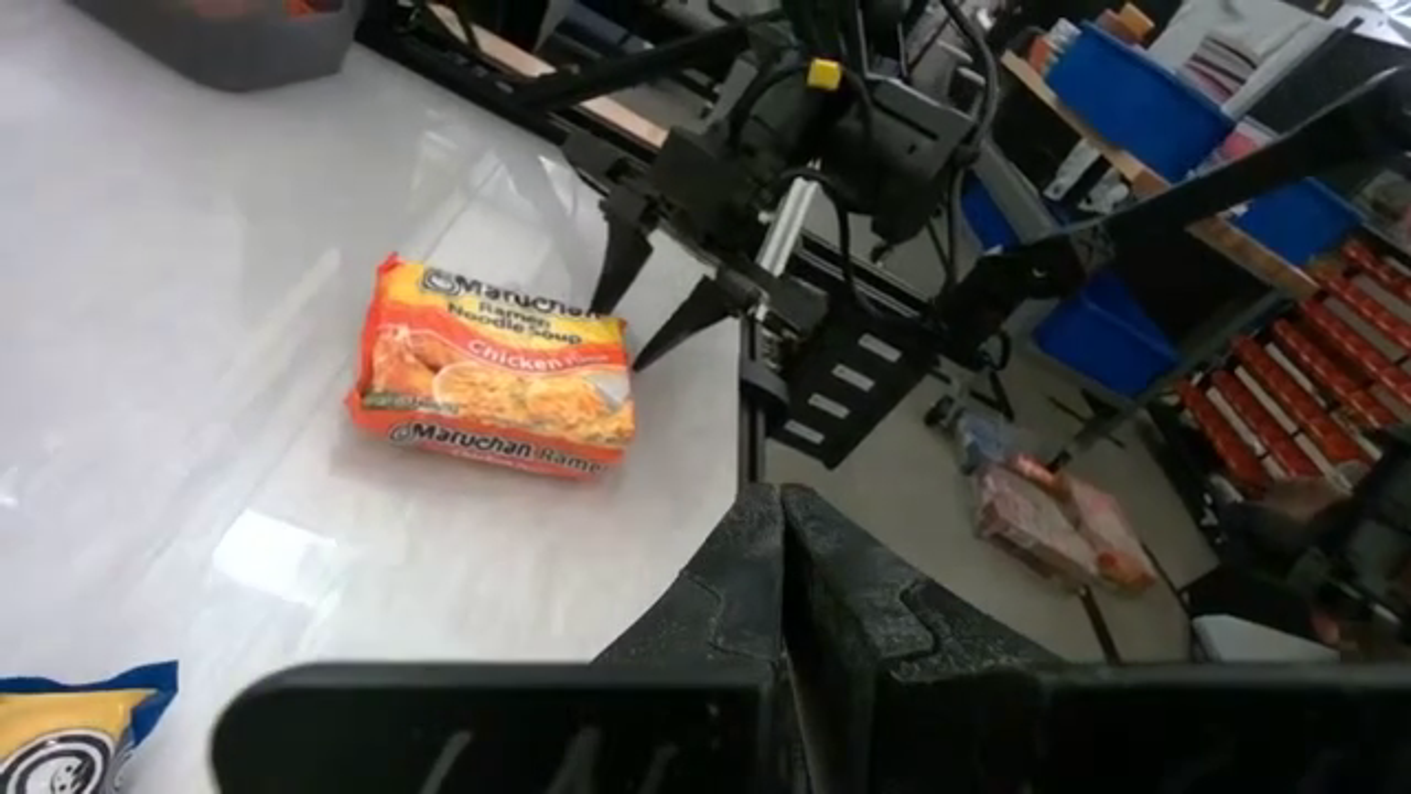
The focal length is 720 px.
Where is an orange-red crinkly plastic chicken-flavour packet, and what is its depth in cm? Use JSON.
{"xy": [492, 373], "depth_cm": 33.1}
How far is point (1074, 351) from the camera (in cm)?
232.3
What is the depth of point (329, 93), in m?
0.494
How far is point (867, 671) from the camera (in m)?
0.061
